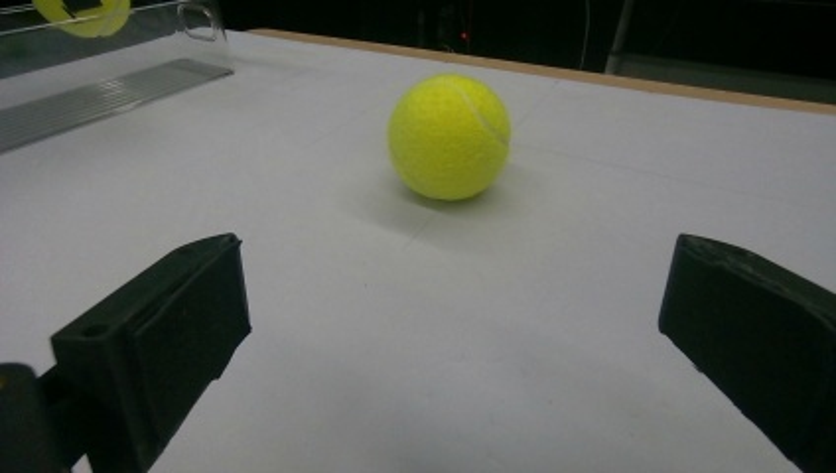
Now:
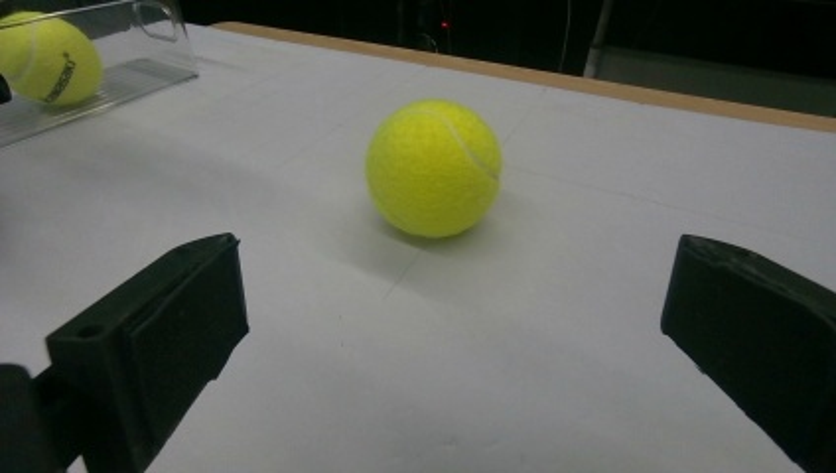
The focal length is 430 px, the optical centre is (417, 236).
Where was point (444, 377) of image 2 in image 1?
[456, 312]
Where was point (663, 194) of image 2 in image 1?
[667, 167]
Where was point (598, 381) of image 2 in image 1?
[598, 317]
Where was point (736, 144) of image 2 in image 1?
[742, 126]
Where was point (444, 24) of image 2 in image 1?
[464, 35]
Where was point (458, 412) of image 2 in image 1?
[468, 339]
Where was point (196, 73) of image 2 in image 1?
[232, 70]
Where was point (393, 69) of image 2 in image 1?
[413, 66]
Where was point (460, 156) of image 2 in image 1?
[472, 120]
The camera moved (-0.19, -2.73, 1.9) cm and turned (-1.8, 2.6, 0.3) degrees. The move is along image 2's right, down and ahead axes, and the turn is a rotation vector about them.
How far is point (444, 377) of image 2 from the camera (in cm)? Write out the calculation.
Match in image 1: (456, 312)
Lens distortion: small
Without the rotation = (456, 312) rotated by (1.8, -2.6, -0.3) degrees = (437, 298)
Parallax in y = 298 - 377 = -79 px
Pixels from centre = 298 - 236 = 62 px
Depth = (focal length × move down - pixels from centre × move ahead) / parallax = (430 × (-2.73) - 62 × 1.9) / (-79) = (-1173.9 - 117.8) / (-79) = -1291.7 / (-79) = 16.4 cm
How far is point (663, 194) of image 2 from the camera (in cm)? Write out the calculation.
Match in image 1: (667, 167)
Lens distortion: small
Without the rotation = (667, 167) rotated by (1.8, -2.6, -0.3) degrees = (642, 154)
Parallax in y = 154 - 194 = -40 px
Pixels from centre = 154 - 236 = -82 px
Depth = (focal length × move down - pixels from centre × move ahead) / parallax = (430 × (-2.73) - (-82) × 1.9) / (-40) = (-1173.9 - (-155.8)) / (-40) = -1018.1 / (-40) = 25.5 cm
